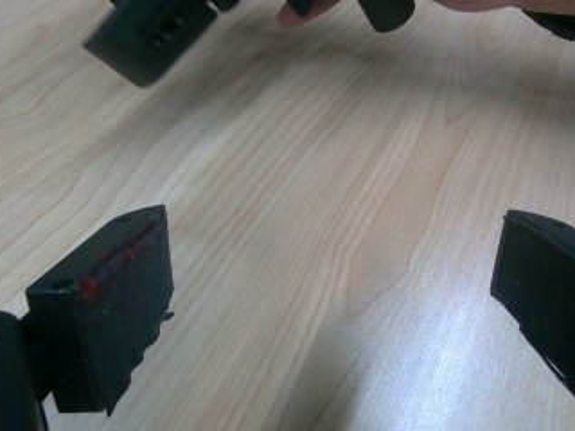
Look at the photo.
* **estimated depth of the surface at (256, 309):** 15 cm.
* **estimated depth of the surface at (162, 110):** 20 cm.
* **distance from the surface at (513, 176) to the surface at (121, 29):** 19 cm.
